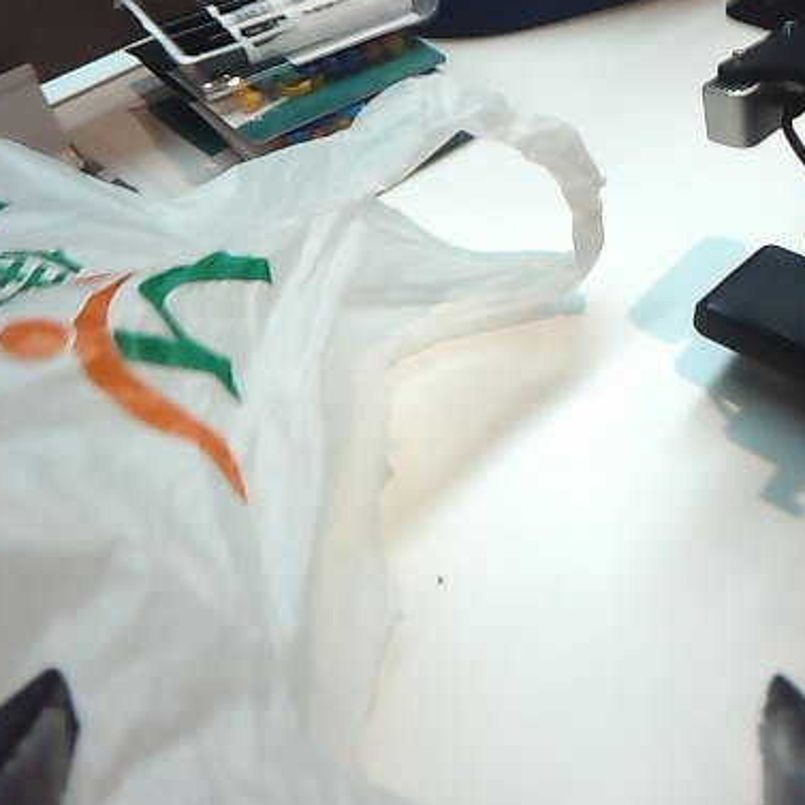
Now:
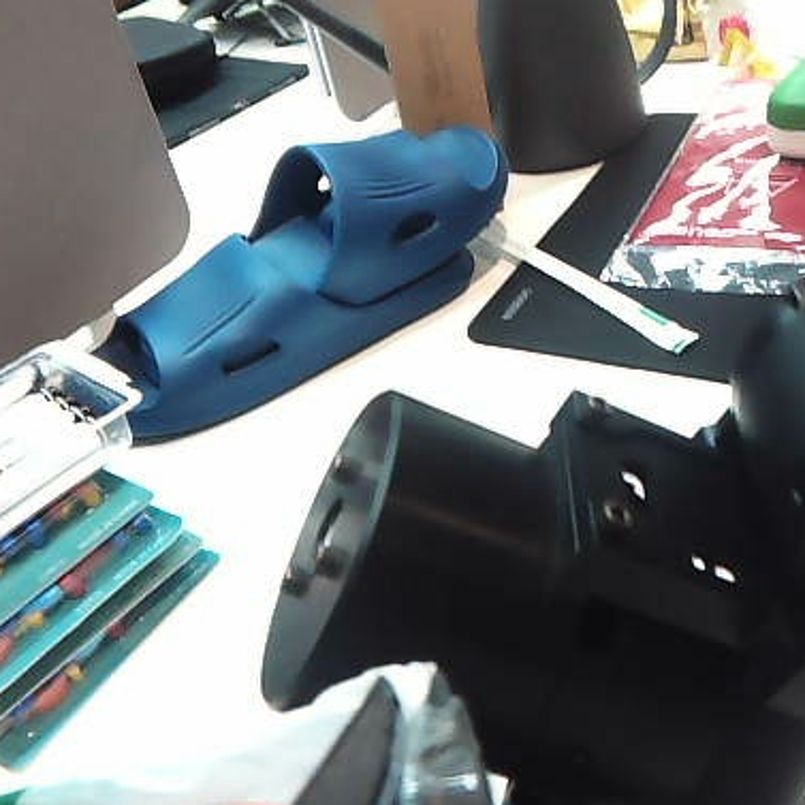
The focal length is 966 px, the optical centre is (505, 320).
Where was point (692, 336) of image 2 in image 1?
out of view
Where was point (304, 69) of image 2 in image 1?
out of view
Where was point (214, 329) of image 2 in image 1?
out of view
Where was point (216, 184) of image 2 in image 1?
out of view
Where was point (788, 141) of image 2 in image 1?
out of view
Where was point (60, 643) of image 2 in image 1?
hidden
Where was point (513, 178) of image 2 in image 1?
out of view
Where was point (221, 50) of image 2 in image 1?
out of view
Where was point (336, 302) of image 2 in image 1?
out of view
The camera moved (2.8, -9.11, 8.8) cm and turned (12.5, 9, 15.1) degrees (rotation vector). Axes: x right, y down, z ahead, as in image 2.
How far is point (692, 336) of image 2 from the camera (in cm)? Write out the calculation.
In image 1: out of view, so can't triangulate
Depth ~ 57.8 cm
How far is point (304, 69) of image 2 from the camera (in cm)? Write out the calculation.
In image 1: out of view, so can't triangulate
Depth ~ 113.1 cm
